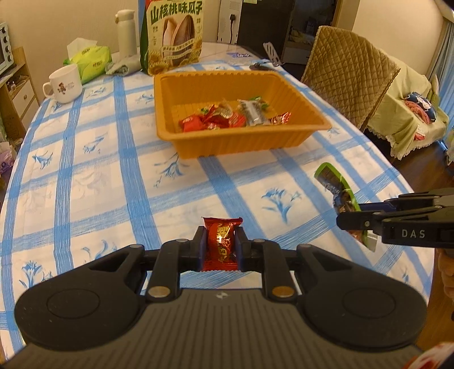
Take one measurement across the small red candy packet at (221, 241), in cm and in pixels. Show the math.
Physical span: about 3.7 cm
Endpoints: (220, 270), (223, 218)
Span in pixels = sqrt((223 - 220)^2 + (270 - 218)^2) = 52 px
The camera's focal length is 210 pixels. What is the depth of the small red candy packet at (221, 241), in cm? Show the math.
Depth = focal length * physical span / span in pixels = 210 * 3.7 / 52 = 14.9 cm
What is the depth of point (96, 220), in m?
0.237
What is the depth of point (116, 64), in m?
0.500
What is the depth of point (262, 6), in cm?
77.6
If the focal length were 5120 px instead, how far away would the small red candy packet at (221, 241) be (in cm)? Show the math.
Depth = focal length * physical span / span in pixels = 5120 * 3.7 / 52 = 364.3 cm
